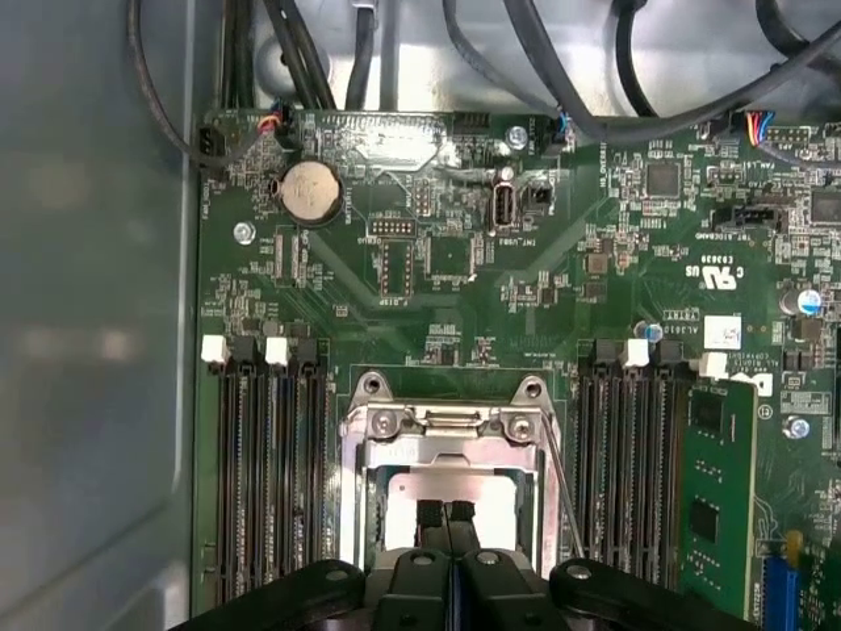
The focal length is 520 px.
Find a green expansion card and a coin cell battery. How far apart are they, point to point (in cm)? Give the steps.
Green expansion card: pixel (722, 498), depth ≈ 15.6 cm
Coin cell battery: pixel (310, 192), depth ≈ 17.6 cm
Gap across the image ≈ 16.1 cm
Depth gap = 17.6 − 15.6 = 2.0 cm
Total distance = √(gap across the image² + depth gap²) = √(16.1² + 2.0²) = 16.2 cm
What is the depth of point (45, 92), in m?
0.11
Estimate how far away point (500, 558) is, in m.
0.11
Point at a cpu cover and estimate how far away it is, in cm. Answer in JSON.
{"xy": [352, 479], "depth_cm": 18.0}
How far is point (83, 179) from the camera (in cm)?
12.4
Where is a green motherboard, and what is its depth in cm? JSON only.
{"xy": [432, 262], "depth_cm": 18.2}
